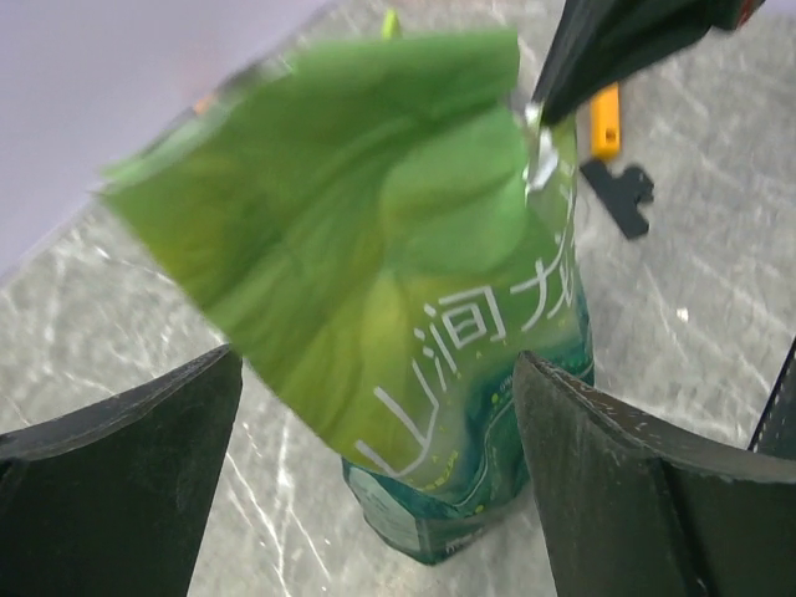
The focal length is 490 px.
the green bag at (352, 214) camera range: 6 inches
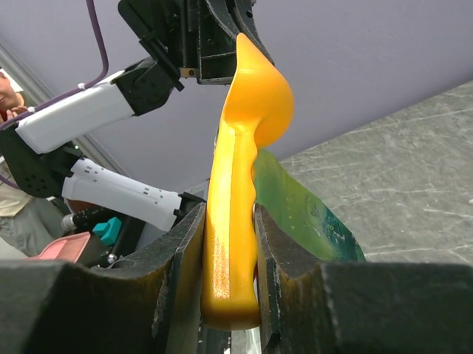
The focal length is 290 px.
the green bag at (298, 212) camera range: 14 inches
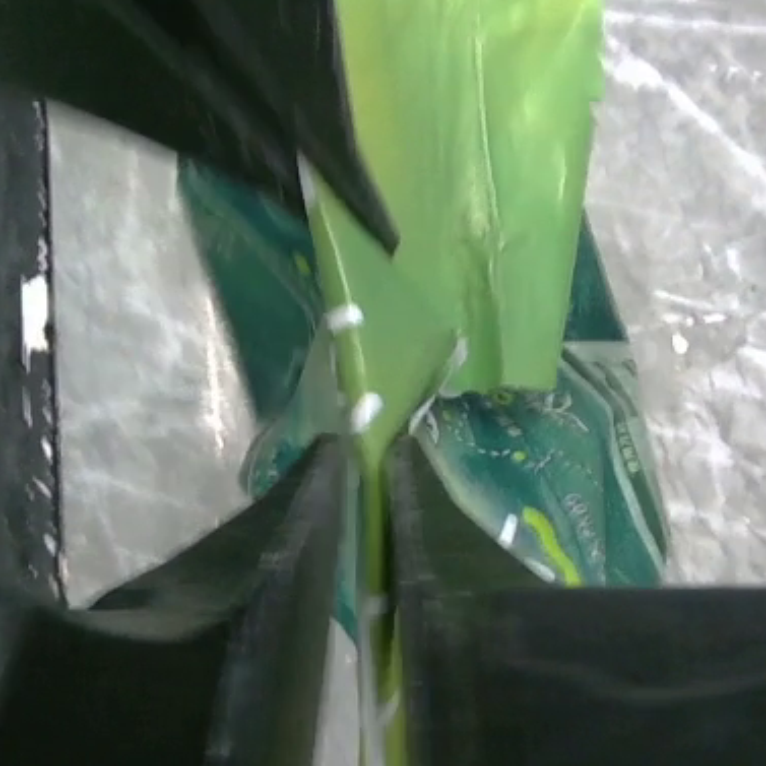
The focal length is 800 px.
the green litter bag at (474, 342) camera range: 7 inches
